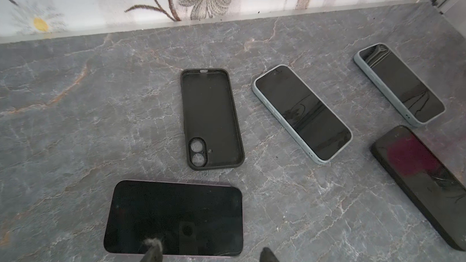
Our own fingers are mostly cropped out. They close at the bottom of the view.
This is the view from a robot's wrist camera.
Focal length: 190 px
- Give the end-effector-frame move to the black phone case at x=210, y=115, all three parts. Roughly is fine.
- Right by 0 cm, up by 0 cm, forward by 20 cm.
